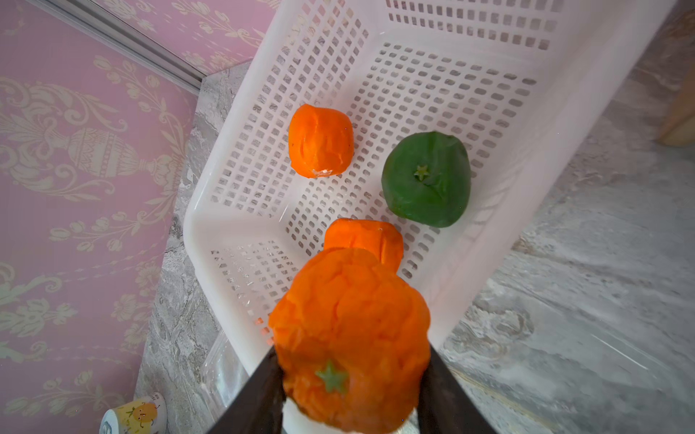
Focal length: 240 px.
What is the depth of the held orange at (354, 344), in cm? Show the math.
True span ≈ 5.2 cm
Endpoints: (285, 294), (419, 391)
Span in the image = √((419 - 285)² + (391 - 294)²) = 165 px
Distance = focal length · true span / span in the image = 240 · 5.2 / 165 = 7.6 cm
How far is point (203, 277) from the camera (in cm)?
23.4
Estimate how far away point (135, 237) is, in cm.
51.0
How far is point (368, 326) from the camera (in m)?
0.07
